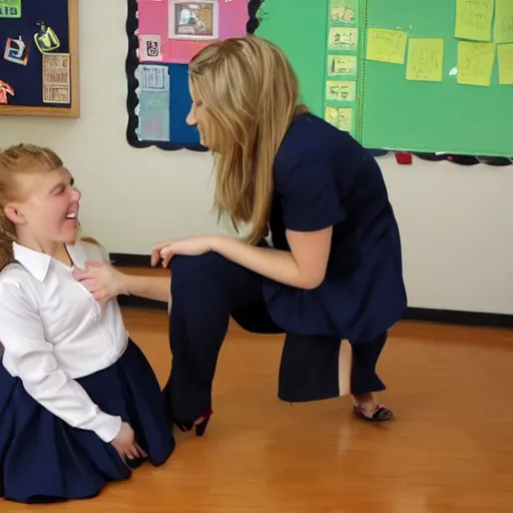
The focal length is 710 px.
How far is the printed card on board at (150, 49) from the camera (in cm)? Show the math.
Edges: (150, 34), (150, 61)
Actual span ≈ 9.2 cm
Span in pixels = 61 − 34 = 27 px
Depth = focal length × actual span / span in pixels = 710 × 9.2 / 27 = 241.9 cm
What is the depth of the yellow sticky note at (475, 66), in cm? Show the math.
Edges: (475, 41), (475, 85)
Actual span ≈ 14.2 cm
Span in pixels = 85 − 41 = 44 px
Depth = focal length × actual span / span in pixels = 710 × 14.2 / 44 = 229.1 cm
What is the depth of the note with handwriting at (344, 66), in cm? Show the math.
Edges: (327, 65), (357, 65)
Actual span ≈ 9.9 cm
Span in pixels = 357 − 327 = 30 px
Depth = focal length × actual span / span in pixels = 710 × 9.9 / 30 = 234.3 cm
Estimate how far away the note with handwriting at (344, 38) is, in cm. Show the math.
Edges: (327, 38), (357, 38)
Actual span ≈ 9.8 cm
Span in pixels = 357 − 327 = 30 px
Depth = focal length × actual span / span in pixels = 710 × 9.8 / 30 = 231.9 cm
